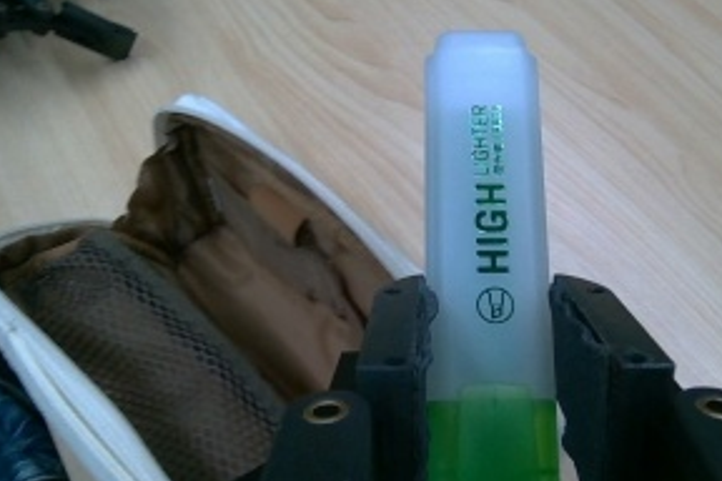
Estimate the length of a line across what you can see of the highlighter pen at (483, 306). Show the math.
Actual span ≈ 1.9 cm
Edge pixels: (438, 307), (546, 306)
Span in pixels = √((546 − 438)² + (307 − 306)²) = 108 px
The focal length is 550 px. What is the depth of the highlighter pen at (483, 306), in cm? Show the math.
Depth = focal length × actual span ÷ span in pixels = 550 × 1.9 ÷ 108 = 9.7 cm
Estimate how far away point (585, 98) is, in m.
0.333
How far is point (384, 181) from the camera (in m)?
0.310
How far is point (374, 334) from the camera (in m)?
0.081
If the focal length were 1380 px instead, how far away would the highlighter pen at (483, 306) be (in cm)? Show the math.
Depth = focal length × actual span ÷ span in pixels = 1380 × 1.9 ÷ 108 = 24.3 cm
